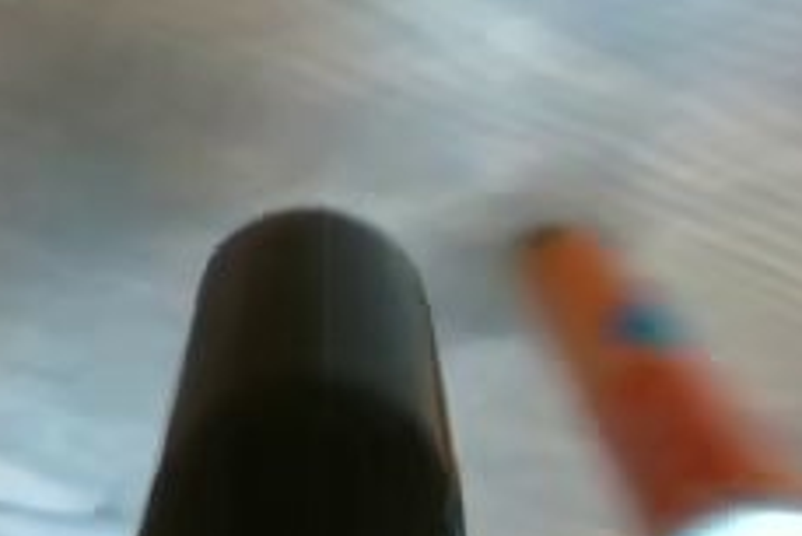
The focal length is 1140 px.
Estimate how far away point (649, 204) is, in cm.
28.7
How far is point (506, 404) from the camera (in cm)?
31.0
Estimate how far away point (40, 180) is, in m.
0.286
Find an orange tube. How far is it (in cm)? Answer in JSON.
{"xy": [695, 460], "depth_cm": 18.7}
